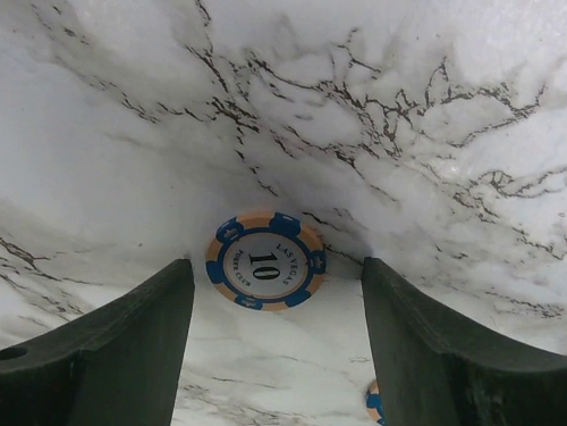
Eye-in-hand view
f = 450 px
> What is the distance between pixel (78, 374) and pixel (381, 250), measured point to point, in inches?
roughly 4.0 in
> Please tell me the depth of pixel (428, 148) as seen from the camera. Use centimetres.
Estimated at 12.6 cm.
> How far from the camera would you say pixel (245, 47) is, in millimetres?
114 mm from the camera.
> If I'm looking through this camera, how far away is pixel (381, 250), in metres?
I'd say 0.147 m.
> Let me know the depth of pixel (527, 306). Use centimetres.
Roughly 15.7 cm.
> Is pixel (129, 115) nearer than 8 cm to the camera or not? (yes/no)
no
